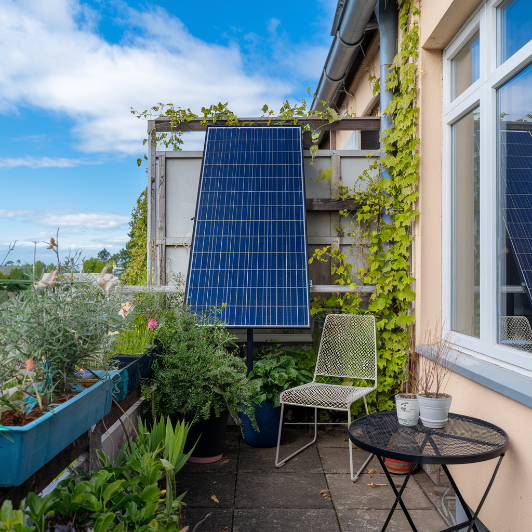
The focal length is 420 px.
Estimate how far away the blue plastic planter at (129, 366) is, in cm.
210.5
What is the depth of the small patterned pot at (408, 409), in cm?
186.4
